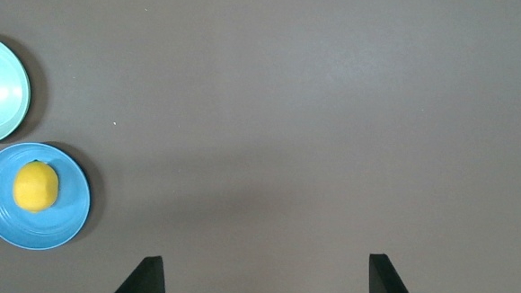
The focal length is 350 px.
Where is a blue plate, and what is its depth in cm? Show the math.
Position in the image: (45, 229)
Edges: (44, 144), (44, 249)
Apparent size = 249 - 144 = 105 px
Real size ~ 19.5 cm
Distance from the camera = focal length * real size / apparent size = 350 * 19.5 / 105 = 65.0 cm
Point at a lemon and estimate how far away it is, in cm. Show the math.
Position in the image: (34, 191)
Edges: (33, 211), (38, 161)
Apparent size = sqrt((38 - 33)**2 + (211 - 161)**2) = 50 px
Real size ~ 8.6 cm
Distance from the camera = focal length * real size / apparent size = 350 * 8.6 / 50 = 60.2 cm
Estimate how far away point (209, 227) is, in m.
0.650
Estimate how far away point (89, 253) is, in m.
0.659
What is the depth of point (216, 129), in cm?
63.0
